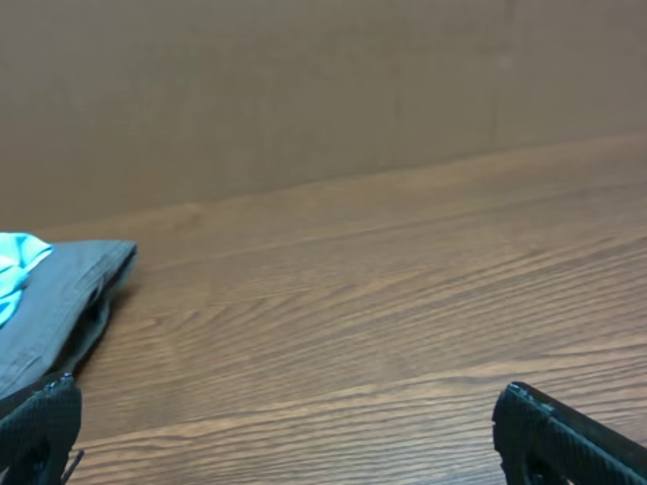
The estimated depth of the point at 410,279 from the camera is 0.410 meters.
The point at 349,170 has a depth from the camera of 0.628 meters.
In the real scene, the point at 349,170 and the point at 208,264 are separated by 0.264 meters, point to point.
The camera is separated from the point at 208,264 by 0.460 meters.
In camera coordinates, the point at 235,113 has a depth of 0.550 meters.
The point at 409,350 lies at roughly 0.332 meters from the camera.
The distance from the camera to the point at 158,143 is 0.549 meters.
